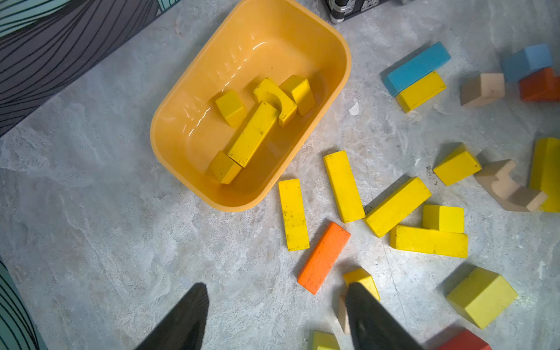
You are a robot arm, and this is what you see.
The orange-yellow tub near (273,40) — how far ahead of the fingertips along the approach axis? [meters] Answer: 0.294m.
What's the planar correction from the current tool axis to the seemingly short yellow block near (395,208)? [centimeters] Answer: Right 15.9cm and down 6.5cm.
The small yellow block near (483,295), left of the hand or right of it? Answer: Right.
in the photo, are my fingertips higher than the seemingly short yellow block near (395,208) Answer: No.
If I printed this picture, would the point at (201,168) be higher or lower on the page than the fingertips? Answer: Higher.
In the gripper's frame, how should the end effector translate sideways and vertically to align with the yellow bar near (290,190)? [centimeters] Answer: Right 1.9cm and down 4.8cm.
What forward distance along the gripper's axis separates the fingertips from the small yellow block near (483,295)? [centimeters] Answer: 8.6cm.
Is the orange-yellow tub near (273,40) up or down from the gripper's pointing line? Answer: Up.
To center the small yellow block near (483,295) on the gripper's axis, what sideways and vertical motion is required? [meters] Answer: Right 0.246m and down 0.134m.
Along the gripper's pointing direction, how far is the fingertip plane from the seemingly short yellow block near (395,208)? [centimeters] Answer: 15.4cm.
